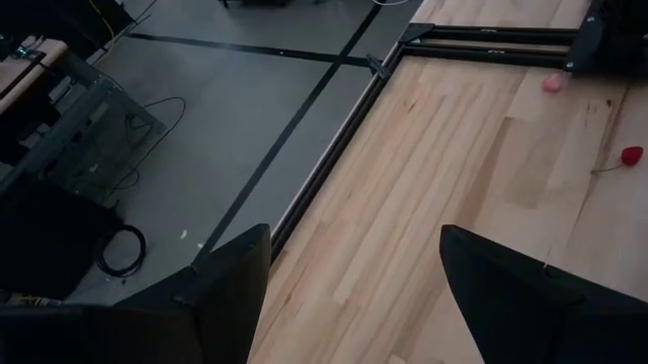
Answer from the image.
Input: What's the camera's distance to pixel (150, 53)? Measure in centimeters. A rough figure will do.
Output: Pixel (150, 53) sits about 359 cm away.
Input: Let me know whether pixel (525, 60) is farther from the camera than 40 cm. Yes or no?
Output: yes
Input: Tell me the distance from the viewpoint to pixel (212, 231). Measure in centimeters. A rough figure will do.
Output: Roughly 188 cm from the viewpoint.
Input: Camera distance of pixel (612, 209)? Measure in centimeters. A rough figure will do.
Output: The depth is 43 cm.
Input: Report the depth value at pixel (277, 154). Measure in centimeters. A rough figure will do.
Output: Pixel (277, 154) sits about 201 cm away.
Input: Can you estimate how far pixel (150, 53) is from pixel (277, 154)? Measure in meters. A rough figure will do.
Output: Around 2.62 m.
